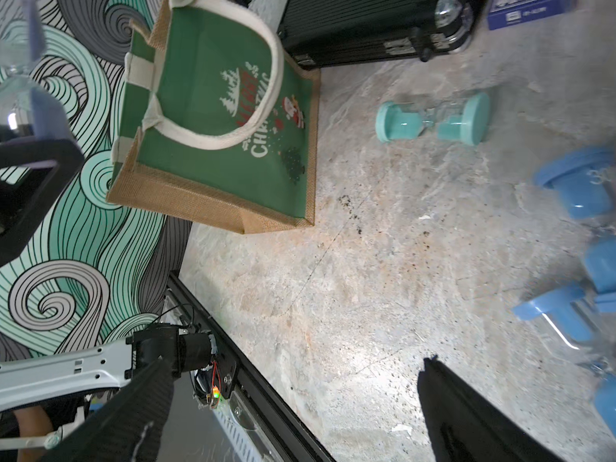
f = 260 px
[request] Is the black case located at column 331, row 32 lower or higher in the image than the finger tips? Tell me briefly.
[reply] In the image, the black case located at column 331, row 32 appears higher than the finger tips.
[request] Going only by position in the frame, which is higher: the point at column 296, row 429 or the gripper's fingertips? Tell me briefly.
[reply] The gripper's fingertips are higher in the frame.
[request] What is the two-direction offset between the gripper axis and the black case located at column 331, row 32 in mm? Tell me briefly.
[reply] Move 56 mm to the right and 152 mm up.
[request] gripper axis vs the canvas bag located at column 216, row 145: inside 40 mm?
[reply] no
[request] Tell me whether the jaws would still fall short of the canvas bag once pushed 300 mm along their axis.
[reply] no
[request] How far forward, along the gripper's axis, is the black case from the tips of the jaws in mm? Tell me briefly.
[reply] Estimated 361 mm.
